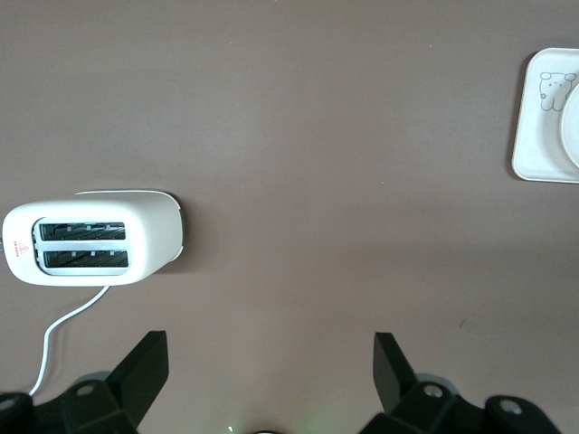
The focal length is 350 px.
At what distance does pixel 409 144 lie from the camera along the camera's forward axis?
2.055 feet

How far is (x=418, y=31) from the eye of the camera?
1.952ft

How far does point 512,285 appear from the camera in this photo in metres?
0.66

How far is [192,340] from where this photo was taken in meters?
0.70

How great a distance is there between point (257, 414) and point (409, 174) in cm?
56.9

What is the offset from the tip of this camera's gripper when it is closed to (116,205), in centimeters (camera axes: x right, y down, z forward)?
(-24.3, -8.4, 33.7)

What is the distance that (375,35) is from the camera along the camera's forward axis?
59.8cm

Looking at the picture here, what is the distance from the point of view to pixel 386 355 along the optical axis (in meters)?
0.13

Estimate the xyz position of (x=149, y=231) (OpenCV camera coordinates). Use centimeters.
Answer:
(-21.1, 1.5, 51.7)

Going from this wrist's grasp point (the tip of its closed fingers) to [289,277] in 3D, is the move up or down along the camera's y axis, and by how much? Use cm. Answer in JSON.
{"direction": "down", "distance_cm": 4.5}

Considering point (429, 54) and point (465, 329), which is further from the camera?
point (465, 329)

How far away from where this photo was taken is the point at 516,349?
68.3 cm

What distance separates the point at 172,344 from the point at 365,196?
0.48 meters

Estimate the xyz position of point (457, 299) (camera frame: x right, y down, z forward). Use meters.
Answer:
(0.317, 0.152, 0.671)

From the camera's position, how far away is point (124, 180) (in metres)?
0.65

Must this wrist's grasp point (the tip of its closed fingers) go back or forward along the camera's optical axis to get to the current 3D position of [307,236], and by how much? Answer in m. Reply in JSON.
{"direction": "forward", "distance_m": 0.494}

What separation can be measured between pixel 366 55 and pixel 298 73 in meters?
0.12

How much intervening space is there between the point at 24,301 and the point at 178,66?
554 millimetres

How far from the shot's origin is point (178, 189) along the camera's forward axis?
0.65 metres

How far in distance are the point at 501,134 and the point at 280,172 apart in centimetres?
40.1

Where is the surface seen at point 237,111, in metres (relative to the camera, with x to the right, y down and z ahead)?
(-0.098, -0.195, 0.624)

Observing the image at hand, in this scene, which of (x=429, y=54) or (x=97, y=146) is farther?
(x=97, y=146)

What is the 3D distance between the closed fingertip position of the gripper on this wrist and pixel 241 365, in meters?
0.59

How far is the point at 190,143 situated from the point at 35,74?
30.1 cm

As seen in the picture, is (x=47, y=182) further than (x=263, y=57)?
Yes
